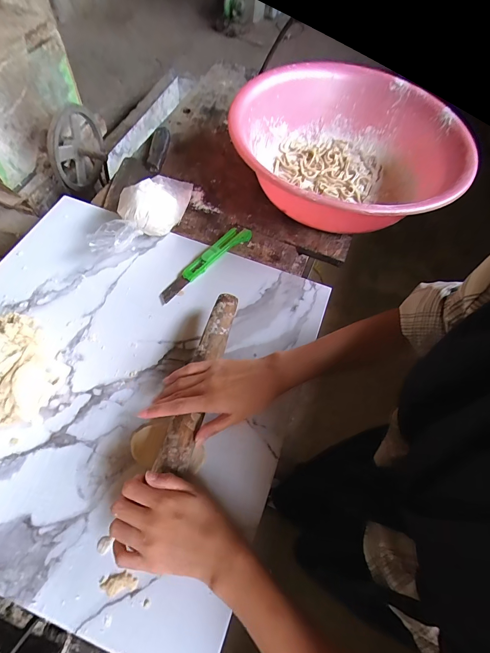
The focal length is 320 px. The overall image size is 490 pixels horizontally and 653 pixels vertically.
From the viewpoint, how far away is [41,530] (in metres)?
0.341

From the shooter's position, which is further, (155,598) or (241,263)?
(241,263)

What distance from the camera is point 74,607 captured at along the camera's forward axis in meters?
0.313

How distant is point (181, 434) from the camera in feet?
1.166

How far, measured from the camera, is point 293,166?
647 millimetres

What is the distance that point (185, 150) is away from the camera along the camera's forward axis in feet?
2.157

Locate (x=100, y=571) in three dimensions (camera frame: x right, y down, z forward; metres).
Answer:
(-0.150, 0.255, 0.328)

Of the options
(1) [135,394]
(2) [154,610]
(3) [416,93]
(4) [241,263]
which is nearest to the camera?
(2) [154,610]

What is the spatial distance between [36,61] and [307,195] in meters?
0.795

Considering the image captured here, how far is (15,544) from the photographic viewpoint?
0.333 metres

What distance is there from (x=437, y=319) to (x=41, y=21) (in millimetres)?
1047

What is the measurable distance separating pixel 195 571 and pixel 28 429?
0.256 m

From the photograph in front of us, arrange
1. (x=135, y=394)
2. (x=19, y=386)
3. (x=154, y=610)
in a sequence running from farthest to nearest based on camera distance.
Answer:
(x=135, y=394) → (x=19, y=386) → (x=154, y=610)

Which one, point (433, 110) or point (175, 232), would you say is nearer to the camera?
point (175, 232)

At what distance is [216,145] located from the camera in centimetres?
68.5

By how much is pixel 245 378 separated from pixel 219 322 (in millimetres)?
98

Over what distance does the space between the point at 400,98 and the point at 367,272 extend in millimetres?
912

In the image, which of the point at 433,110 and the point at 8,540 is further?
the point at 433,110

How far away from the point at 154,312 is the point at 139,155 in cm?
36.0

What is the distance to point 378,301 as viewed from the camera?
5.504 feet

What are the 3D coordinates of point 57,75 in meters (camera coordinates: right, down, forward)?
(-0.480, -0.644, 0.815)

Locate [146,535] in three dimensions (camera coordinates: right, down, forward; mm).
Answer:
(-93, 197, 297)

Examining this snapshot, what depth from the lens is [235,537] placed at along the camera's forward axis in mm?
306
